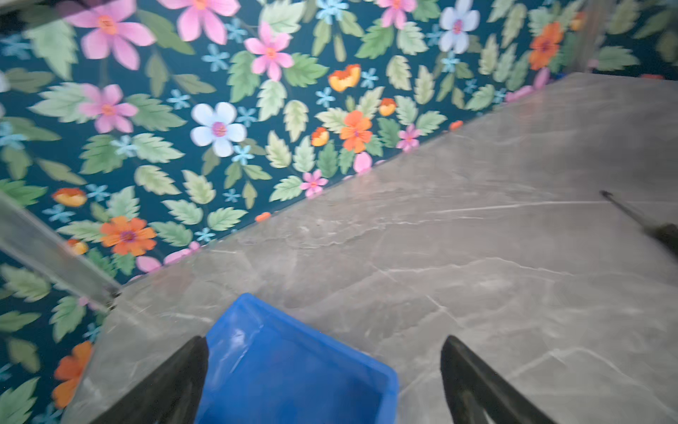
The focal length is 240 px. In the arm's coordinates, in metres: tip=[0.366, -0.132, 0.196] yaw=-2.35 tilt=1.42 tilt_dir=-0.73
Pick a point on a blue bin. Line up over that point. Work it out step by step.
Blue bin: pixel (283, 374)
Where the gripper would land: below the picture
Gap right in the picture ≈ -0.097 m
Gap up in the picture ≈ 0.071 m
Picture right, in the arm's axes = (cos(yaw), sin(yaw)) = (cos(-2.35), sin(-2.35)) = (-0.703, -0.711)
Picture up, in the arm's axes = (-sin(yaw), cos(yaw)) = (0.711, -0.703)
Move = gap right · picture right + gap up · picture up = -0.097 · (-0.703, -0.711) + 0.071 · (0.711, -0.703) = (0.119, 0.019) m
Goal = tip + move = (0.366, -0.132) + (0.119, 0.019) = (0.485, -0.113) m
Distance to move = √(0.119² + 0.019²) = 0.121 m
Lined up to begin with (within 0.02 m)? 0.121 ≥ 0.02, so no
